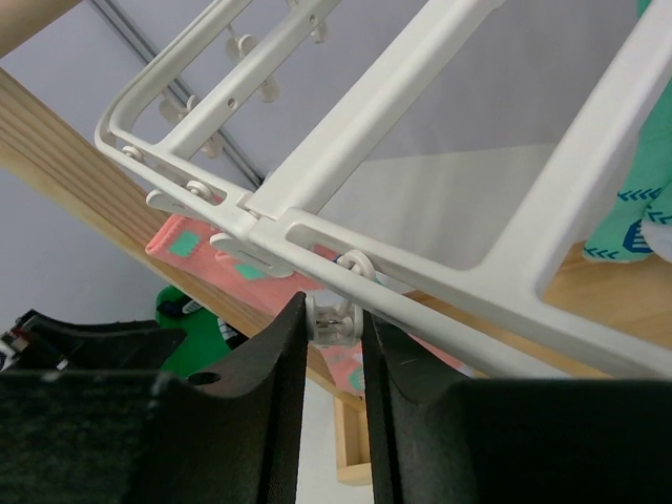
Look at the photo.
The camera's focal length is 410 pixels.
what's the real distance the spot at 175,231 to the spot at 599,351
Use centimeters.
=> ~19.0 centimeters
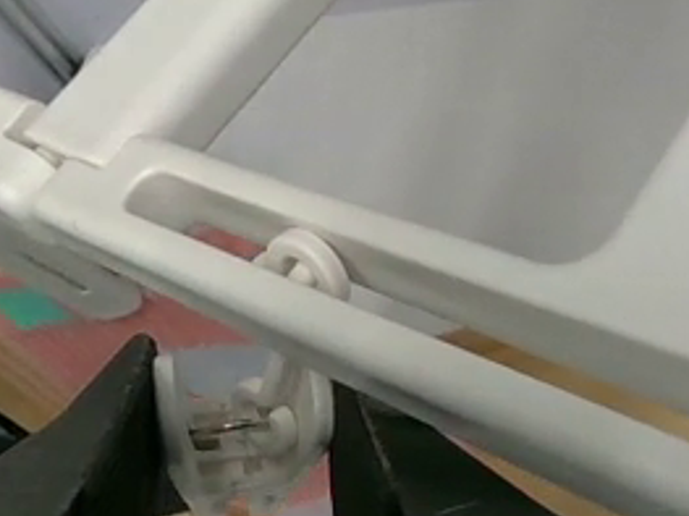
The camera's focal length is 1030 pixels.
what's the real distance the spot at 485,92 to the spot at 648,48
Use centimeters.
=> ~11.7 centimeters
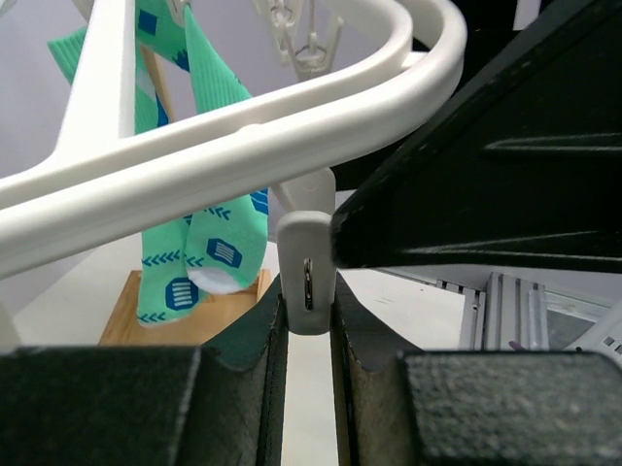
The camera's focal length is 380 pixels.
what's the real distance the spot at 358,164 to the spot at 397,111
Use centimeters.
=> ~5.8 centimeters
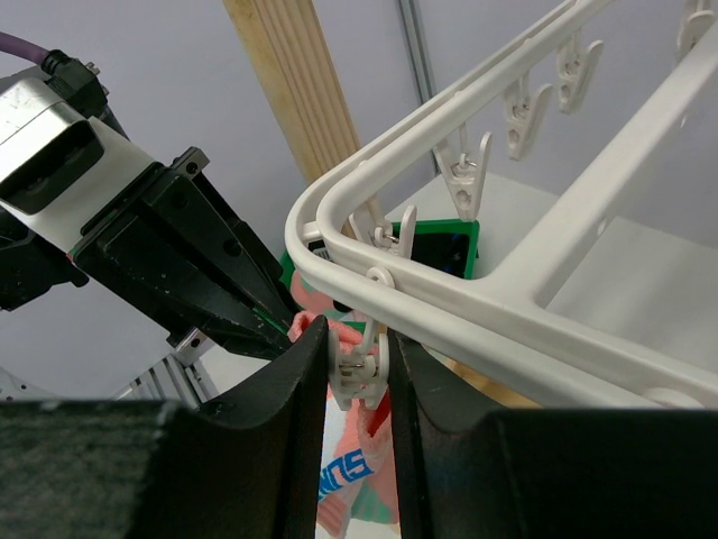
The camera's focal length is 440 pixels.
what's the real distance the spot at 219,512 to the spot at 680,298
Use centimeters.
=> ~72.8 centimeters
